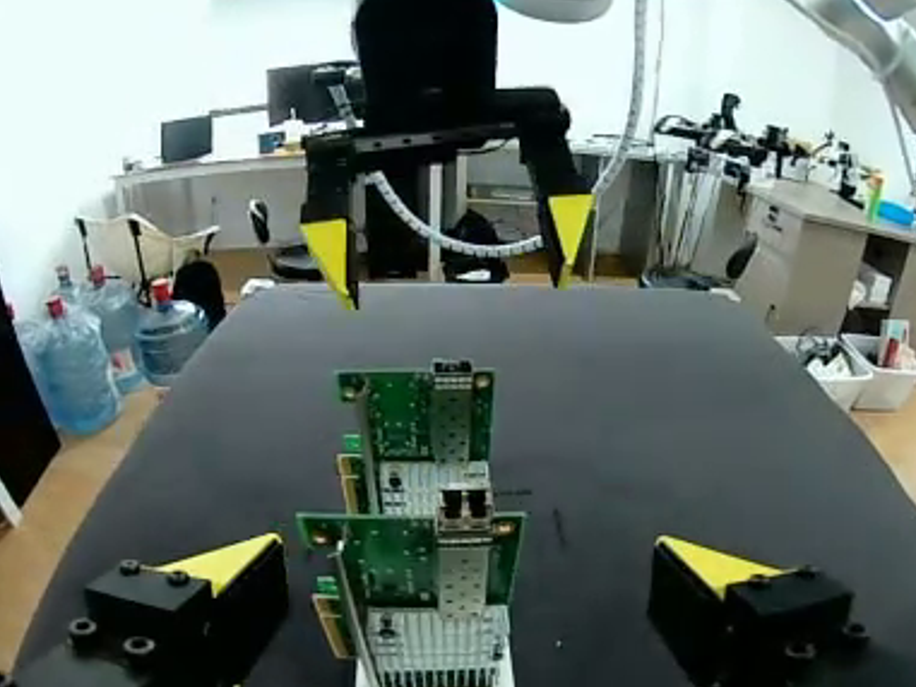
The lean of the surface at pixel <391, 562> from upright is 3 degrees.
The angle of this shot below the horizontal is 29 degrees.
